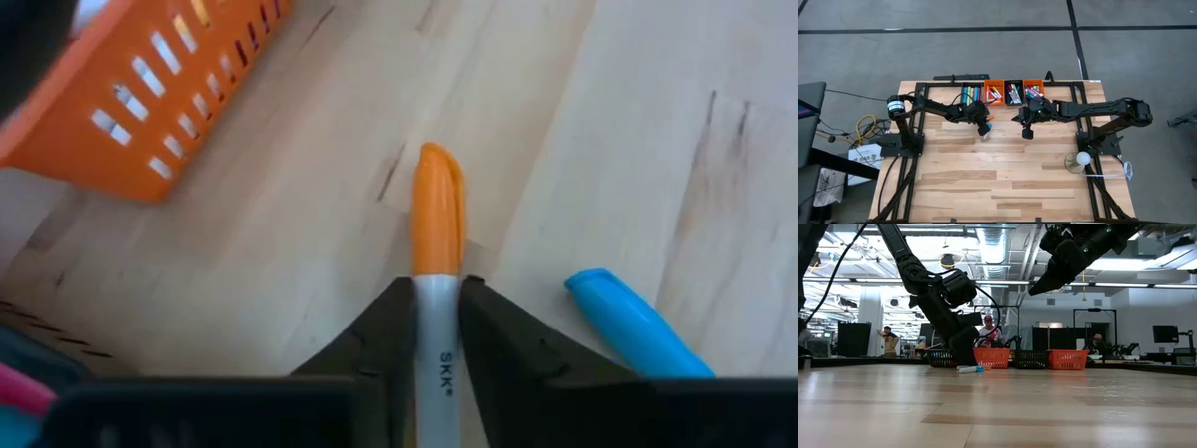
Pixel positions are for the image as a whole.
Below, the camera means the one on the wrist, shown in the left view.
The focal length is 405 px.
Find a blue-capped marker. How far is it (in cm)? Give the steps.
Location: (630, 325)
Endpoints: (615, 352), (656, 311)
Apparent span = √((656 − 615)² + (352 − 311)²) = 58 px
Real span ≈ 1.5 cm
Depth = focal length × real span / apparent span = 405 × 1.5 / 58 = 10.5 cm
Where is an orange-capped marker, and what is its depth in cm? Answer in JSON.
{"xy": [438, 213], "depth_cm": 10.6}
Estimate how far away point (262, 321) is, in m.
0.114
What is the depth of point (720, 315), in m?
0.110
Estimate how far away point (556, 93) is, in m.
0.131
